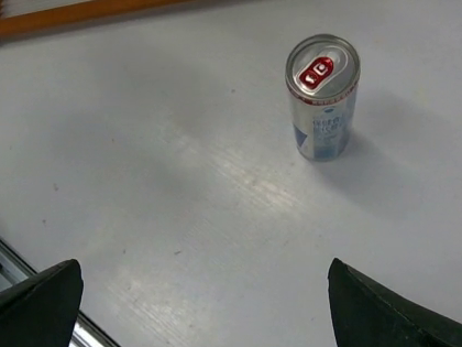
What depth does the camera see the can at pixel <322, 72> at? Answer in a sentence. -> Seen from the camera, the can at pixel <322, 72> lies at a depth of 30.1 cm.
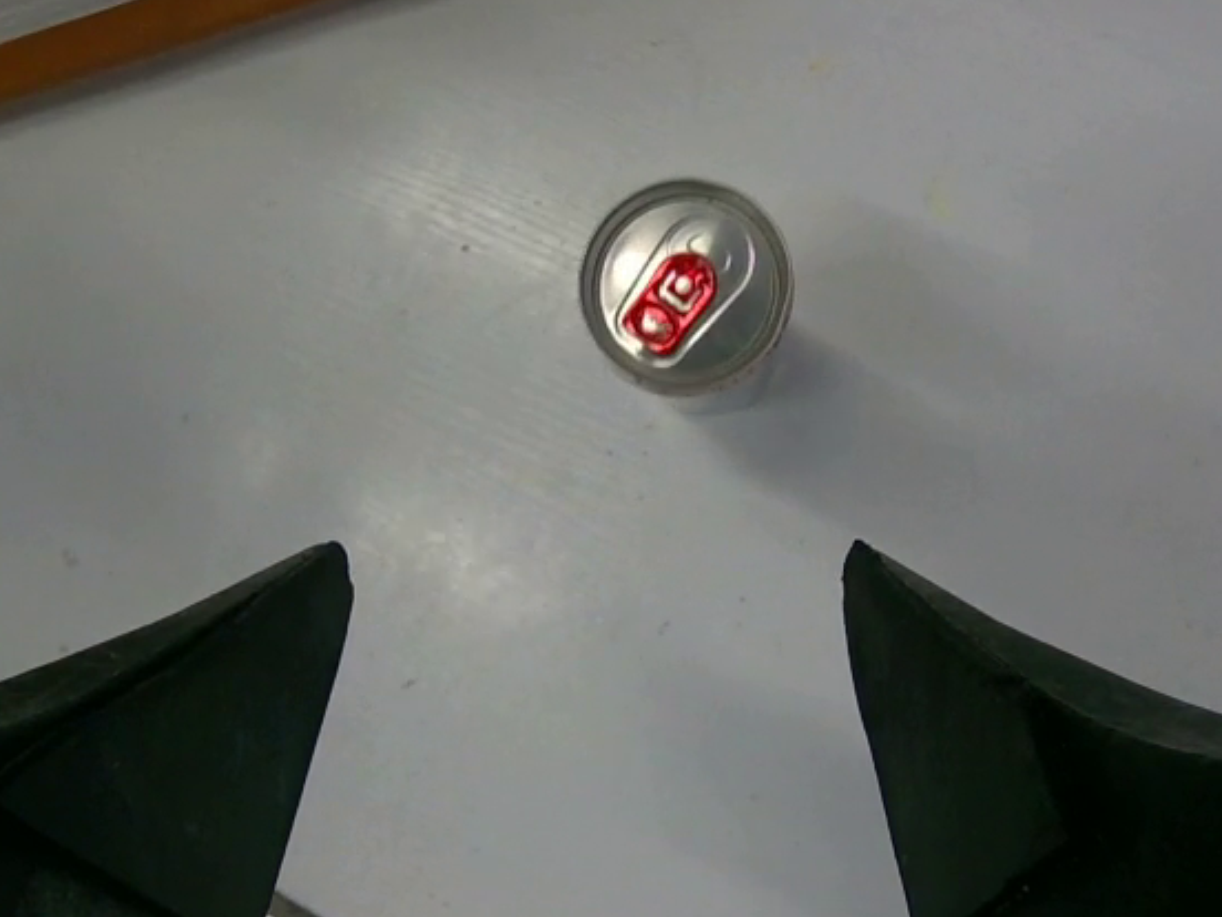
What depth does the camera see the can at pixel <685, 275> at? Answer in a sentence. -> Seen from the camera, the can at pixel <685, 275> lies at a depth of 20.7 cm.
